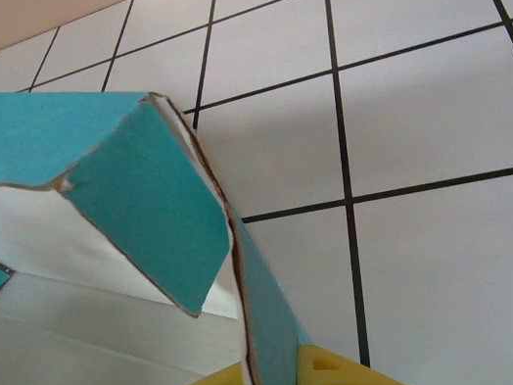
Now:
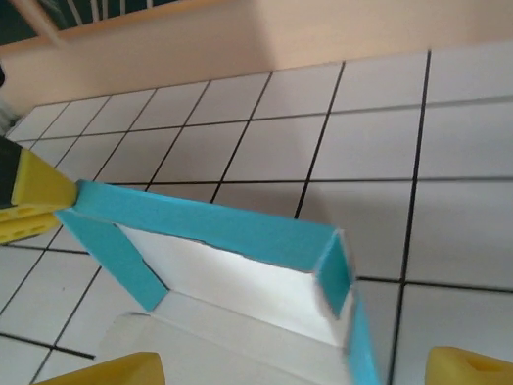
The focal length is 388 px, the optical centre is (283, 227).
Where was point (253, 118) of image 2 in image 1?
[117, 54]
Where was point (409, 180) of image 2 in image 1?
[328, 72]
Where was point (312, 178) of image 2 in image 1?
[203, 104]
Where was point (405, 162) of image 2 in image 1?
[319, 51]
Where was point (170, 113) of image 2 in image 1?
[14, 76]
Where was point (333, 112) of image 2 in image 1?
[216, 20]
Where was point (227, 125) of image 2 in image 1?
[87, 71]
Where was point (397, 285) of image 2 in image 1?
[343, 208]
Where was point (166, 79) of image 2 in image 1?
[2, 36]
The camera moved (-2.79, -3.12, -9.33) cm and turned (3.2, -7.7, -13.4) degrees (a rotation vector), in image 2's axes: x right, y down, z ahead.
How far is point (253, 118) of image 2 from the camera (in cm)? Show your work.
In image 1: (117, 54)
Lens distortion: small
With the camera's turn undone = (117, 54) rotated by (-3.2, 7.7, 13.4) degrees = (217, 60)
Shift in y = 60 - 118 = -58 px
Pixels from centre = 60 - 227 = -167 px
Depth = (focal length * move down - pixels from centre * move ahead) / shift = (388 * (-3.12) - (-167) * (-9.33)) / (-58) = (-1210.56 - 1558.11) / (-58) = -2768.67 / (-58) = 47.7 cm
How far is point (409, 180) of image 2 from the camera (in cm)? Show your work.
In image 1: (328, 72)
Lens distortion: small
With the camera's turn undone = (328, 72) rotated by (-3.2, 7.7, 13.4) degrees = (413, 113)
Shift in y = 113 - 180 = -67 px
Pixels from centre = 113 - 227 = -114 px
Depth = (focal length * move down - pixels from centre * move ahead) / shift = (388 * (-3.12) - (-114) * (-9.33)) / (-67) = (-1210.56 - 1063.62) / (-67) = -2274.18 / (-67) = 33.9 cm
